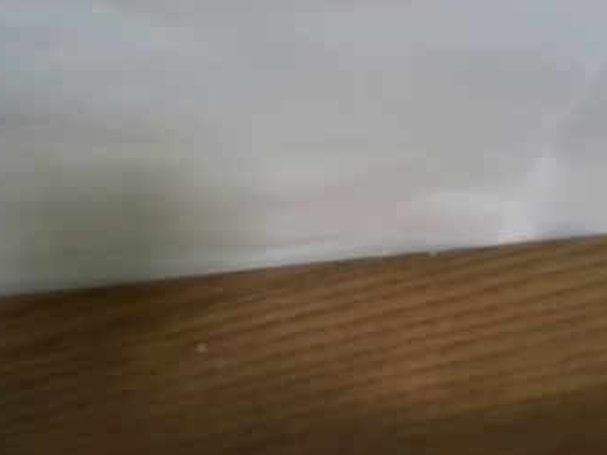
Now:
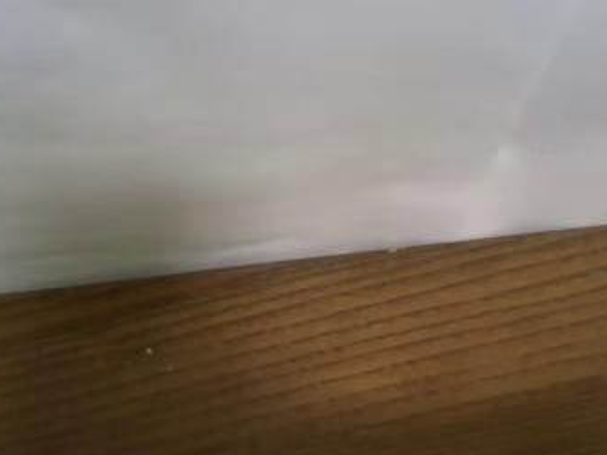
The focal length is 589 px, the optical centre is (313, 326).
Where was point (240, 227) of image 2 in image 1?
[289, 229]
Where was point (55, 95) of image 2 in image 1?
[129, 100]
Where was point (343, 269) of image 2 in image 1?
[385, 270]
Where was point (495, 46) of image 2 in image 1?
[549, 59]
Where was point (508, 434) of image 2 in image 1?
[548, 433]
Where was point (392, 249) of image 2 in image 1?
[432, 252]
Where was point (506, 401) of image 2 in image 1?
[546, 401]
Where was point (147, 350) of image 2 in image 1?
[199, 347]
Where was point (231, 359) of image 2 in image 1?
[280, 357]
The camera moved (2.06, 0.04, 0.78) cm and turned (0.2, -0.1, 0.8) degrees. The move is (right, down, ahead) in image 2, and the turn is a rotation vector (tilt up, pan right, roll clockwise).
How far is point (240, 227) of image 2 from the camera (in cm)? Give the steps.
Match in image 1: (289, 229)
Lens distortion: small
With the camera's turn undone = (289, 229) rotated by (-0.2, 0.1, -0.8) degrees = (289, 231)
Parallax in x = 289 - 240 = 49 px
Pixels from centre = 289 - 313 = -24 px
Depth = (focal length * move right - pixels from centre * move ahead) / parallax = (589 * 2.06 - (-24) * 0.78) / 49 = (1213.34 - (-18.72)) / 49 = 1232.06 / 49 = 25.1 cm
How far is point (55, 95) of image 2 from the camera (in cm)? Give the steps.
Match in image 1: (129, 100)
Lens distortion: small
With the camera's turn undone = (129, 100) rotated by (-0.2, 0.1, -0.8) degrees = (127, 105)
Parallax in x = 127 - 55 = 72 px
Pixels from centre = 127 - 313 = -186 px
Depth = (focal length * move right - pixels from centre * move ahead) / parallax = (589 * 2.06 - (-186) * 0.78) / 72 = (1213.34 - (-145.08)) / 72 = 1358.42 / 72 = 18.9 cm
